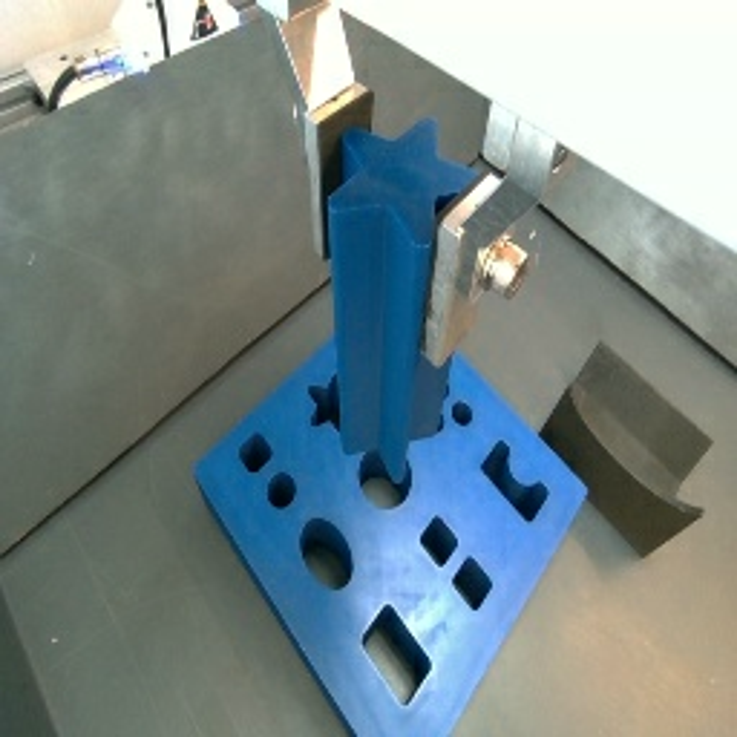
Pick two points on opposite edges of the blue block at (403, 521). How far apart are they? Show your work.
Actual span ≈ 22.7 cm
Opposite edges: (288, 628), (517, 418)
Span in pixels = √((517 − 288)² + (628 − 418)²) = 311 px
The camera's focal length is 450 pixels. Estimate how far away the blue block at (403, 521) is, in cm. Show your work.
Distance = focal length × actual span / span in pixels = 450 × 22.7 / 311 = 32.8 cm
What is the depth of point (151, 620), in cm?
34.6
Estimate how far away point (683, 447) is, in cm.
42.0
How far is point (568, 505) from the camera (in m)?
0.359
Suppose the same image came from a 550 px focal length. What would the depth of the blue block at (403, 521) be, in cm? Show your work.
Distance = focal length × actual span / span in pixels = 550 × 22.7 / 311 = 40.1 cm
